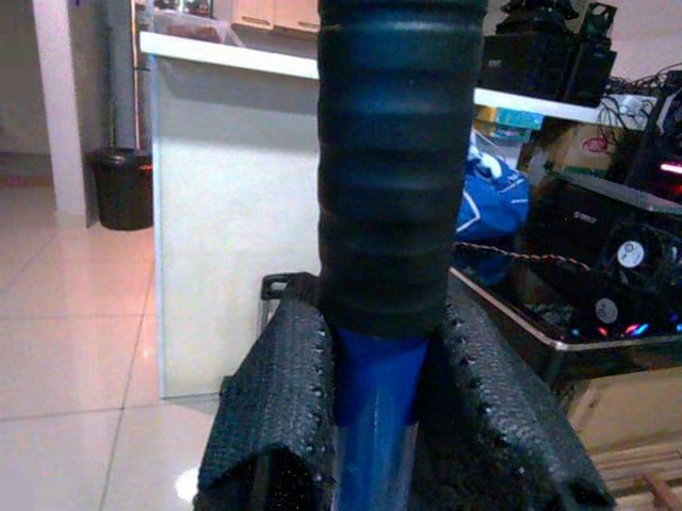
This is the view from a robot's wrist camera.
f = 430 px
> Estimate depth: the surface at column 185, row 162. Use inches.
40.5 in
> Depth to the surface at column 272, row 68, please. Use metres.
0.845 m
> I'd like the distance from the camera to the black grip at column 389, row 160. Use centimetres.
6.2 cm
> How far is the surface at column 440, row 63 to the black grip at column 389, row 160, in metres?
0.015 m
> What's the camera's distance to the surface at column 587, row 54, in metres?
1.068 m
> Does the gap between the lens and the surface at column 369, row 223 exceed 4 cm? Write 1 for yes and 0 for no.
1
